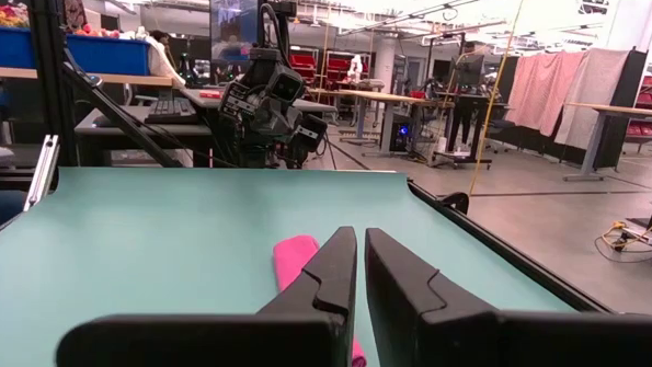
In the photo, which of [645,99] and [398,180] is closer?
[398,180]

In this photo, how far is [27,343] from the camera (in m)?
0.298

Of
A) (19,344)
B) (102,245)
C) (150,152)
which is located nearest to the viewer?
(19,344)

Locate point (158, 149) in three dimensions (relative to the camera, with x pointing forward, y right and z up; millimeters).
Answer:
(741, -352, 71)

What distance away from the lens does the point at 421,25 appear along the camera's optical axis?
5317mm

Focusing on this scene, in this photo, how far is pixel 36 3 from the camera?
612 mm

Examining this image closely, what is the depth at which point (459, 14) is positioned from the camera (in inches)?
206.99

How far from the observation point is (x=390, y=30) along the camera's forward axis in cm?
529.1

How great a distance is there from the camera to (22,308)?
1.102 ft

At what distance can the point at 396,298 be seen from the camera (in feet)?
0.229

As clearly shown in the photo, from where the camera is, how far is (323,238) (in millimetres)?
542

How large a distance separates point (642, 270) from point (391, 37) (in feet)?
13.909

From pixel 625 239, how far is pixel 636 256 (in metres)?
0.234

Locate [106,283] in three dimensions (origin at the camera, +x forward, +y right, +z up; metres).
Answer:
(0.385, -0.240, -0.109)

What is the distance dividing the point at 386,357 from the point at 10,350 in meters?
0.360

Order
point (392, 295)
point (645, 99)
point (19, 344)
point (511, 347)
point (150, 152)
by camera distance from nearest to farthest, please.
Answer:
point (511, 347) → point (392, 295) → point (19, 344) → point (150, 152) → point (645, 99)

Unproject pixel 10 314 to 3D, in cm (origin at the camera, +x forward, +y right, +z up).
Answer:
(32.7, -29.4, -12.2)

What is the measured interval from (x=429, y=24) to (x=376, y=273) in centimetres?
597.5

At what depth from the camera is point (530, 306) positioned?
1.395ft

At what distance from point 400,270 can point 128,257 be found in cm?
45.3

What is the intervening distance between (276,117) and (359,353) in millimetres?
391

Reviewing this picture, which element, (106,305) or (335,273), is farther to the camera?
(106,305)

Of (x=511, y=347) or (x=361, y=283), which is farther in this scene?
(x=361, y=283)
